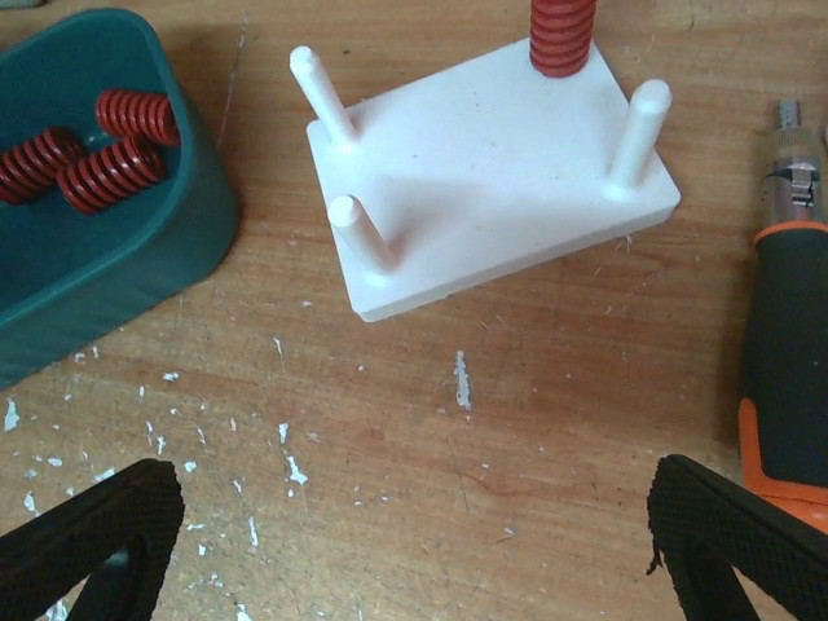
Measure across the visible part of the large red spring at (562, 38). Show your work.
Physical span ≈ 2.8 cm
Edges: (531, 38), (590, 38)
Span in pixels = 590 - 531 = 59 px
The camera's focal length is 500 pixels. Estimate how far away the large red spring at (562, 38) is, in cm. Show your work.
Depth = focal length · physical span / span in pixels = 500 · 2.8 / 59 = 23.7 cm
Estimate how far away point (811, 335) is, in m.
0.185
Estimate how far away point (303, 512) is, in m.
0.231
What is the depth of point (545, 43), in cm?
24.3
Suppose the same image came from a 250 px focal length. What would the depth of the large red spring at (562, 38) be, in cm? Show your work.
Depth = focal length · physical span / span in pixels = 250 · 2.8 / 59 = 11.9 cm
